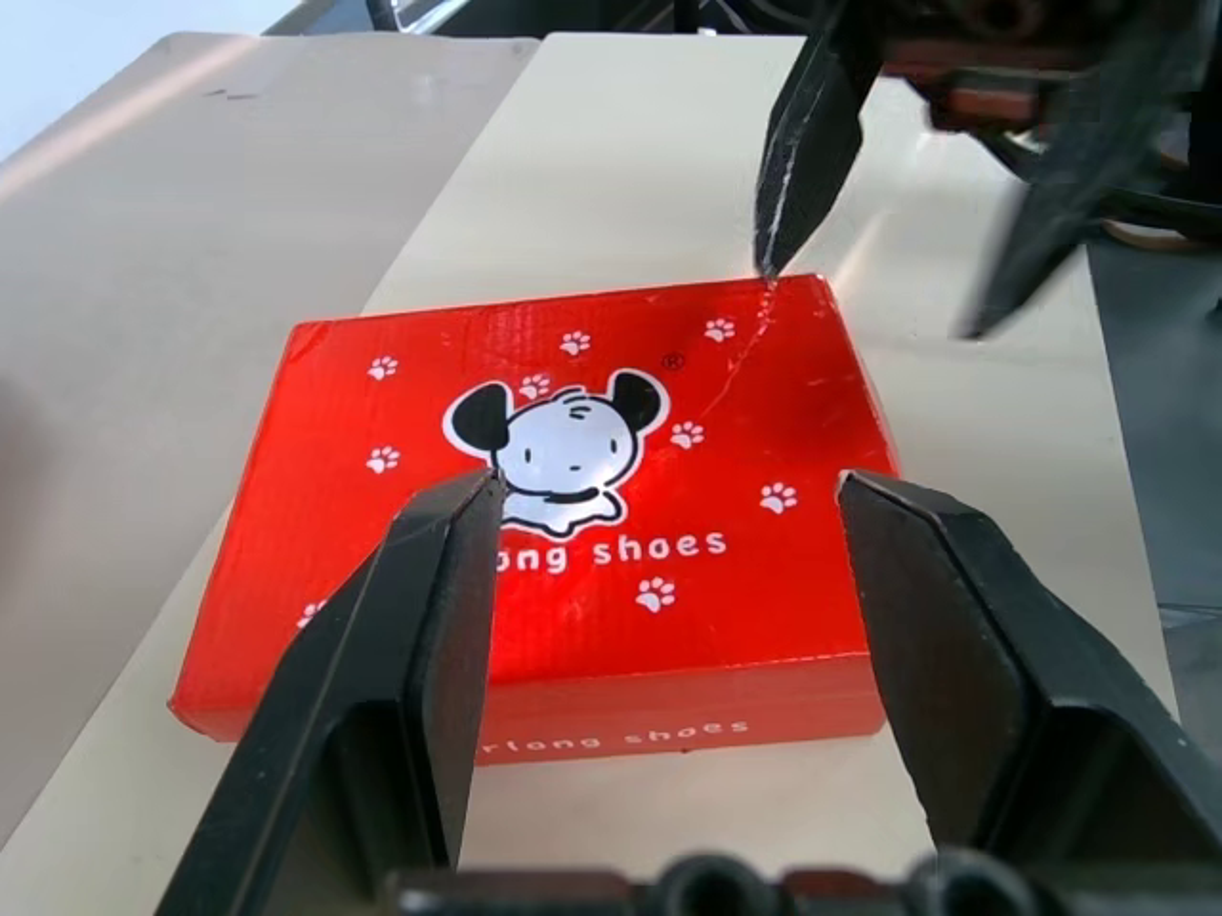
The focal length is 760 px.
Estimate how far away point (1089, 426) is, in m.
0.313
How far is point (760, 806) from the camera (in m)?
0.237
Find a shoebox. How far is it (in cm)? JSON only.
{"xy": [673, 430], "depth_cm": 24.3}
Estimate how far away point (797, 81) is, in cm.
17.2
